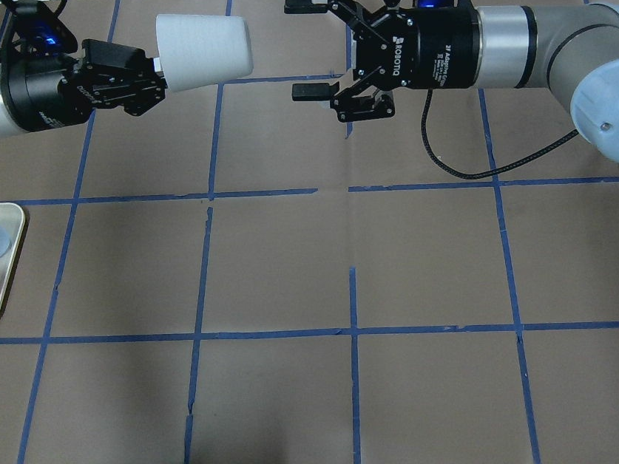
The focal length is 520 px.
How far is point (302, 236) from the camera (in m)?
0.854
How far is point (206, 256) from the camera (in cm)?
84.8
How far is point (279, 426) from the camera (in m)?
0.737
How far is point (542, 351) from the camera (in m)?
0.761
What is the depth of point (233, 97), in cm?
97.4
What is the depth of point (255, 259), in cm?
84.0
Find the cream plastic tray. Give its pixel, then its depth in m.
(11, 216), 0.896 m
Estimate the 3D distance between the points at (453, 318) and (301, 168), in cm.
35.7
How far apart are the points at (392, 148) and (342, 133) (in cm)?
9.7
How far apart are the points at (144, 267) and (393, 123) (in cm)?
49.5
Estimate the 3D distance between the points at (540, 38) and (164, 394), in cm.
68.6
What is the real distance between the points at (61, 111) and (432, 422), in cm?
60.9
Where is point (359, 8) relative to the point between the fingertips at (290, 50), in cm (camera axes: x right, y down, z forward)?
6.5, -3.1, -2.4
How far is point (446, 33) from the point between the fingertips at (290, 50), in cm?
14.6
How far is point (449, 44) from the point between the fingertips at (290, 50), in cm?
14.8
